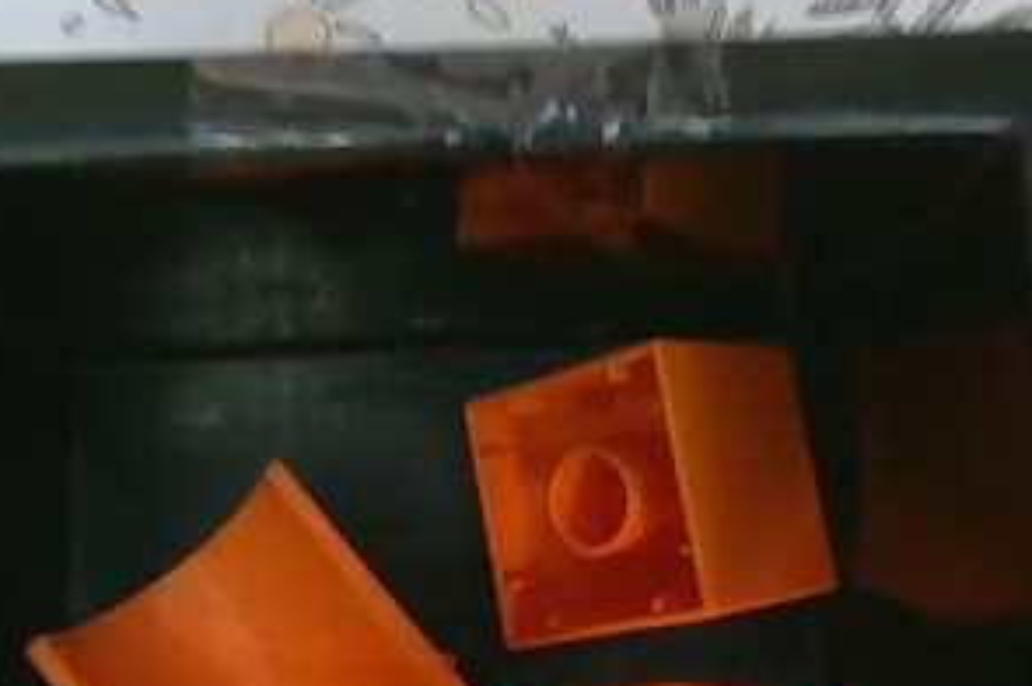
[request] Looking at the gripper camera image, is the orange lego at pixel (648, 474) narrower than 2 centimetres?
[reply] no
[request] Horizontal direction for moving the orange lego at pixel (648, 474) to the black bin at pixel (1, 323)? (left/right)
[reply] left
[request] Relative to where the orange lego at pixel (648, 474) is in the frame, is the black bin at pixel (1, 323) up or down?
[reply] up
